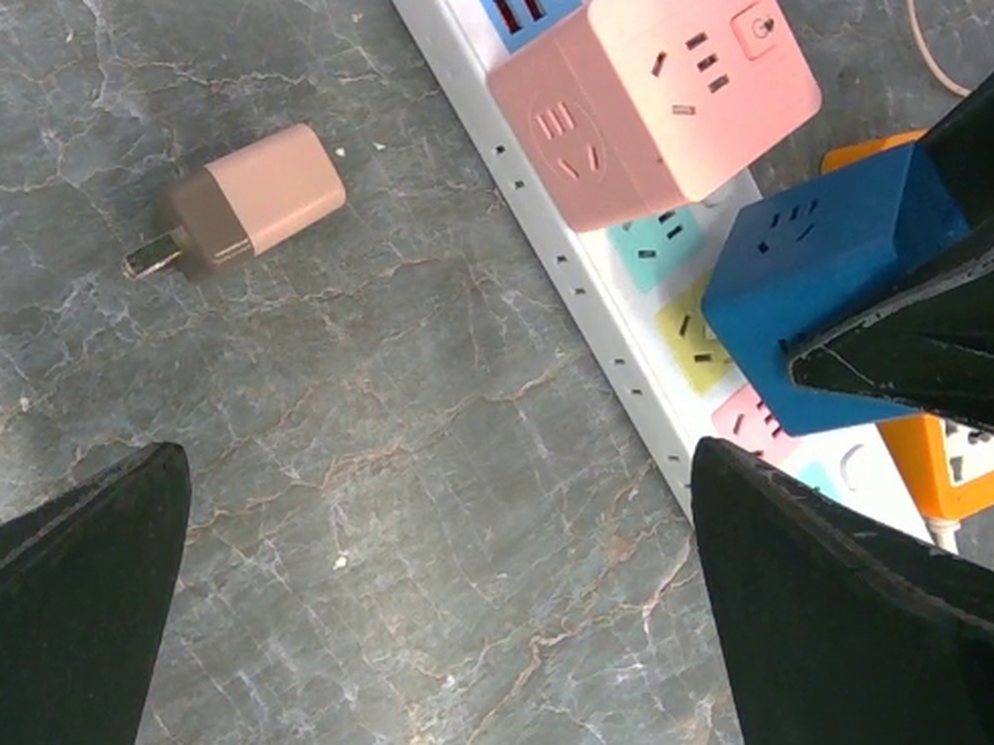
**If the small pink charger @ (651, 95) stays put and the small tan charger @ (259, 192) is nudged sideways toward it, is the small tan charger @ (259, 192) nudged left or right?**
right

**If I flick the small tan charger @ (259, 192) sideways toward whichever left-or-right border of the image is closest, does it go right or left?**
left

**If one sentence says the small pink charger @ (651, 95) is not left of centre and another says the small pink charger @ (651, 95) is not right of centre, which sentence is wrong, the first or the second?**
the second

